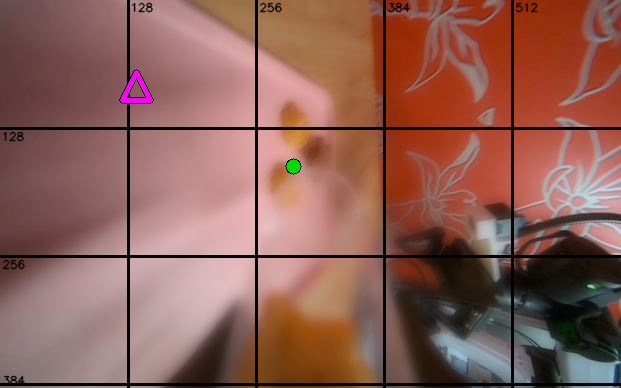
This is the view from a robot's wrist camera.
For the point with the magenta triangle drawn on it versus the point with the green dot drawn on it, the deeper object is the point with the green dot drawn on it.
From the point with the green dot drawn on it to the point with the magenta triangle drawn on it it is 14.8cm.
